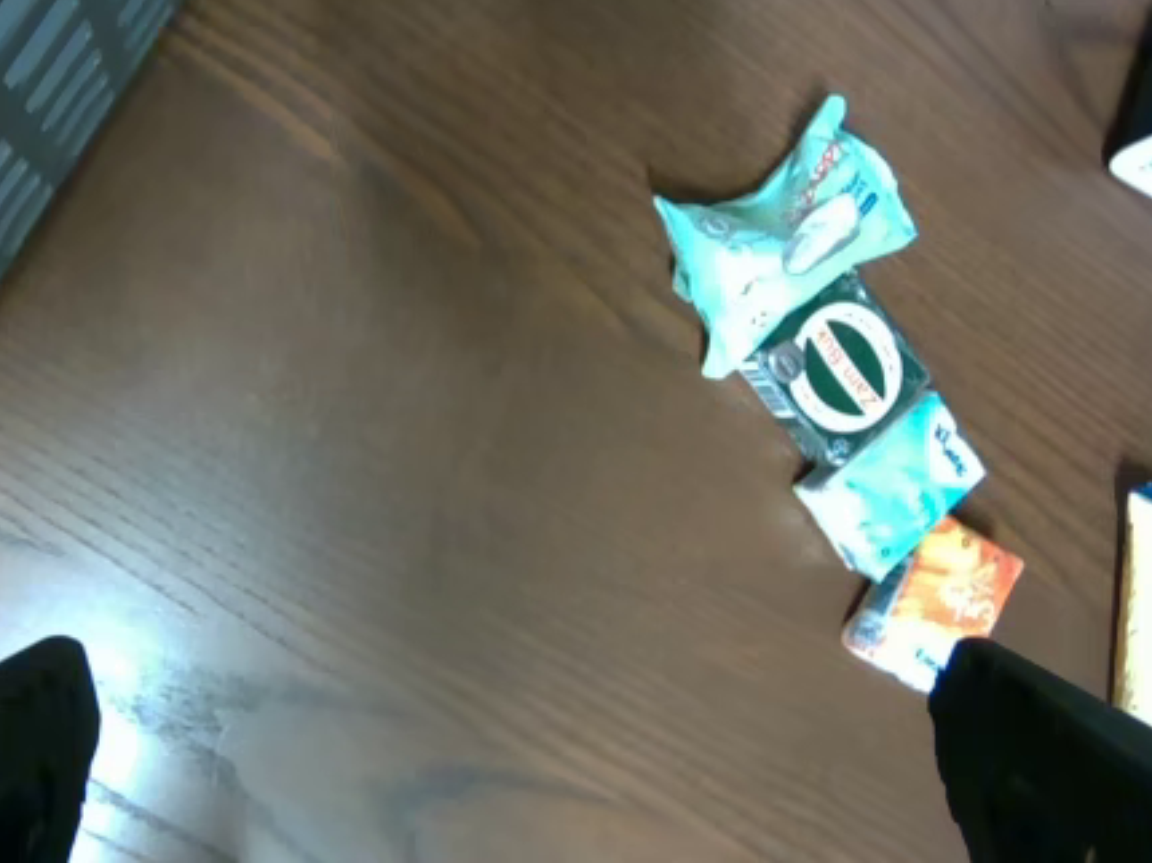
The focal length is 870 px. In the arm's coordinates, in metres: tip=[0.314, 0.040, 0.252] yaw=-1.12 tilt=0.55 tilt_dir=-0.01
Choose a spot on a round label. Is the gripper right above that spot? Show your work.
Round label: at (850, 381)
Where the gripper would land: (330, 486)
Gap right in the picture ≈ 0.218 m
Gap up in the picture ≈ 0.046 m
Picture right, in the arm's axes = (cos(yaw), sin(yaw)) = (cos(-1.12), sin(-1.12)) = (0.436, -0.900)
Picture up, in the arm's axes = (-sin(yaw), cos(yaw)) = (0.900, 0.436)
Move = gap right × picture right + gap up × picture up = 0.218 × (0.436, -0.900) + 0.046 × (0.900, 0.436) = (0.136, -0.176) m
Goal = tip + move = (0.314, 0.040) + (0.136, -0.176) = (0.450, -0.136) m
Distance to move = √(0.136² + (-0.176)²) = 0.222 m
Lined up (within 0.02 m)? 0.222 ≥ 0.02, so no
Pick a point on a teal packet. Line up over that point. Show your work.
Teal packet: at (764, 245)
Where the gripper would land: (330, 486)
Gap right in the picture ≈ 0.169 m
Gap up in the picture ≈ 0.101 m
Picture right, in the arm's axes = (cos(yaw), sin(yaw)) = (cos(-1.12), sin(-1.12)) = (0.436, -0.900)
Picture up, in the arm's axes = (-sin(yaw), cos(yaw)) = (0.900, 0.436)
Move = gap right × picture right + gap up × picture up = 0.169 × (0.436, -0.900) + 0.101 × (0.900, 0.436) = (0.165, -0.108) m
Goal = tip + move = (0.314, 0.040) + (0.165, -0.108) = (0.479, -0.068) m
Distance to move = √(0.165² + (-0.108)²) = 0.197 m
Already lined up (within 0.02 m)? 0.197 ≥ 0.02, so no
